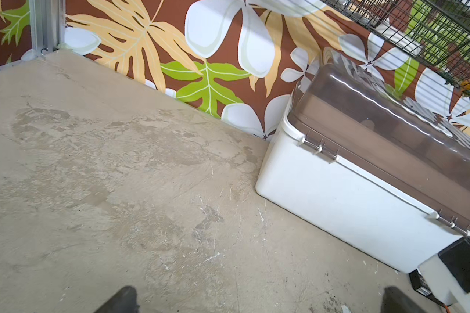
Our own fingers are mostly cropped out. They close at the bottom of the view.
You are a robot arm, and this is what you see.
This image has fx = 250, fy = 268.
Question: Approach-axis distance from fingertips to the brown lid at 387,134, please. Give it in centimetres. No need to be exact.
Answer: 24

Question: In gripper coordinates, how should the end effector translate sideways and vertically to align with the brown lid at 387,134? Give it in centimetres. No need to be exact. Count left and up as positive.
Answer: (-17, -3)

